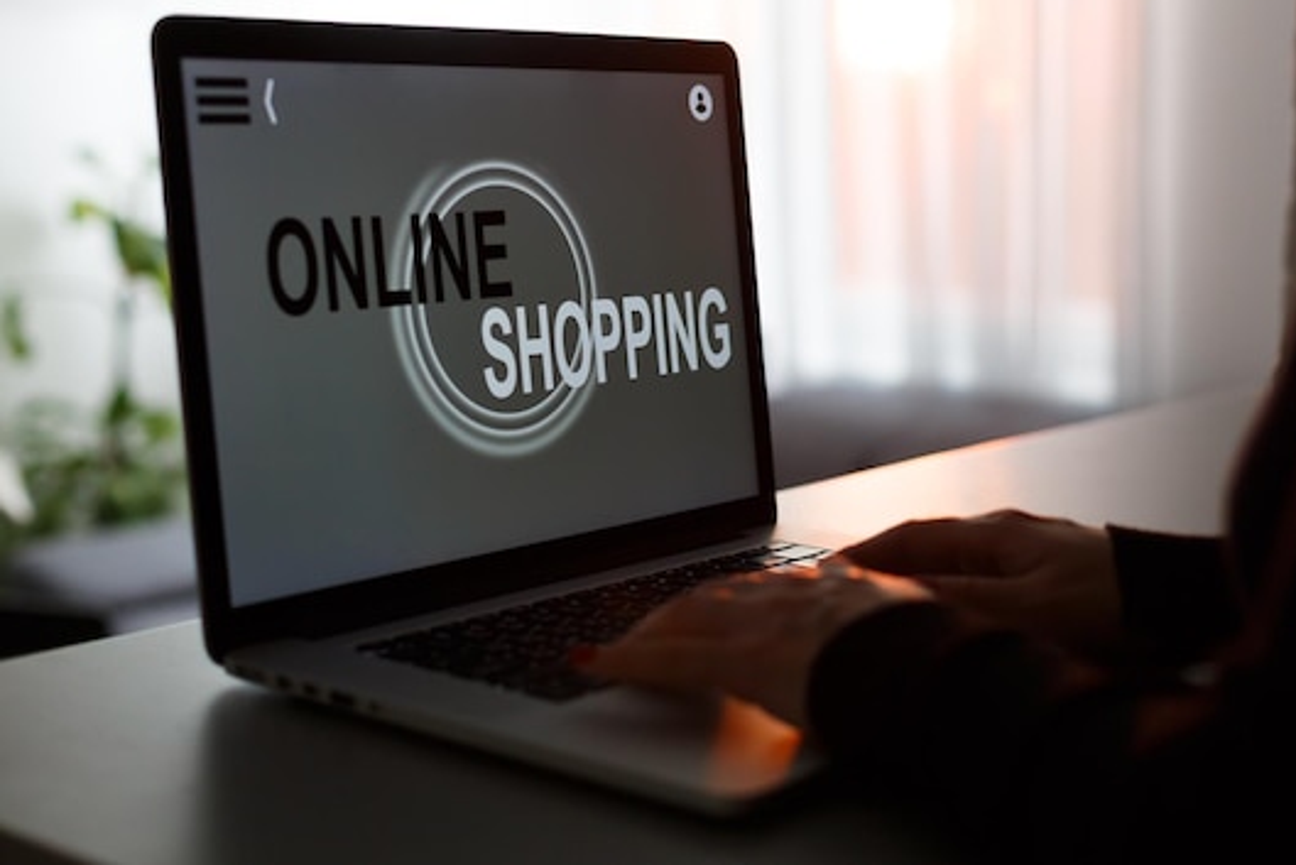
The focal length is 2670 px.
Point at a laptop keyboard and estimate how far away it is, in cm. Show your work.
Position in the image: (564, 626)
Opposite edges: (363, 650), (829, 552)
Span in pixels = √((829 − 363)² + (650 − 552)²) = 476 px
True span ≈ 18.2 cm
Depth = focal length × true span ÷ span in pixels = 2670 × 18.2 ÷ 476 = 102.1 cm
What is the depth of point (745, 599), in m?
0.921
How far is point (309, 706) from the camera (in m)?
0.979
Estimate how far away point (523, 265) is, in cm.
115.5
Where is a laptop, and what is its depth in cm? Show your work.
Position in the image: (469, 376)
Opposite edges: (351, 30), (623, 787)
Span in pixels = √((623 − 351)² + (787 − 30)²) = 804 px
True span ≈ 33.2 cm
Depth = focal length × true span ÷ span in pixels = 2670 × 33.2 ÷ 804 = 110.3 cm
